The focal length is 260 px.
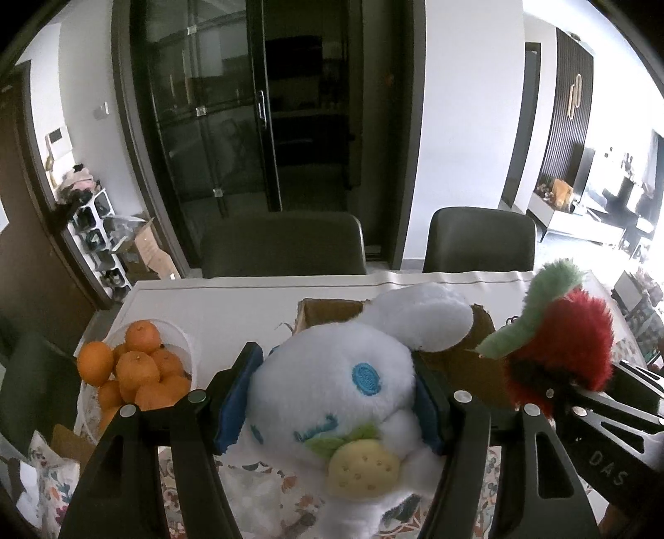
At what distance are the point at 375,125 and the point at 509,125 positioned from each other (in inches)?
30.70

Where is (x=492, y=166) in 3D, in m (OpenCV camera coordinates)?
(0.931, -0.661, 1.124)

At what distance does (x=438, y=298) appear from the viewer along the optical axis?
0.104m

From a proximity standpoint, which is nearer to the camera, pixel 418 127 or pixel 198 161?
pixel 418 127

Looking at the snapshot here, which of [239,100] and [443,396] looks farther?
[239,100]

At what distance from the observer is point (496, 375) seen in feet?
0.769

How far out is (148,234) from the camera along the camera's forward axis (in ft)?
4.276

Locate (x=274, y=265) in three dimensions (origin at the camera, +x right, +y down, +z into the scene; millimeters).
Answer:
(-120, -37, 552)

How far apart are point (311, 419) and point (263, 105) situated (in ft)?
4.445

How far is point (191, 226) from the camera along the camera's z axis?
1509 mm

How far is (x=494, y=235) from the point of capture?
564mm

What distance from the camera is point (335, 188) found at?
150.6 centimetres

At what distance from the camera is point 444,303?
10.3cm

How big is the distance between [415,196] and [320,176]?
56.9cm

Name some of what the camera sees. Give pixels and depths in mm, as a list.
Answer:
- open cardboard box [332,309]: 306 mm
- white plush rabbit [345,373]: 82 mm

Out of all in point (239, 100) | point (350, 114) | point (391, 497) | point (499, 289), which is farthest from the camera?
point (350, 114)

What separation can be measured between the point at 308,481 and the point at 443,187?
4.809ft

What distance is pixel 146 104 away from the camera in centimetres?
88.2
